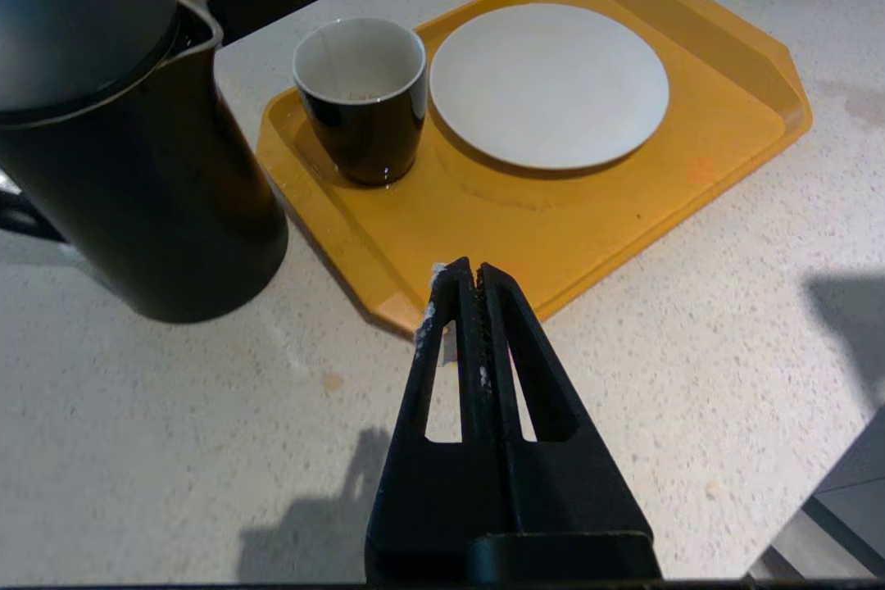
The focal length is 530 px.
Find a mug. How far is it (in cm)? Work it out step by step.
Position in the image: (360, 79)
Opposite edges: (302, 103), (426, 99)
Apparent size = √((426 − 302)² + (103 − 99)²) = 124 px
True size ≈ 8.5 cm
Distance from the camera = focal length × true size / apparent size = 530 × 8.5 / 124 = 36.3 cm
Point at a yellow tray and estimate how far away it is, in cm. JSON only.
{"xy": [557, 226], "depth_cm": 40.2}
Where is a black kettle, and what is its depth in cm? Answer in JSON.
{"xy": [69, 80], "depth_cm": 22.6}
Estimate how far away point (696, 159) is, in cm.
43.3
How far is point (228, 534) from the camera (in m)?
0.31
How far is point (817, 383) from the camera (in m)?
0.34
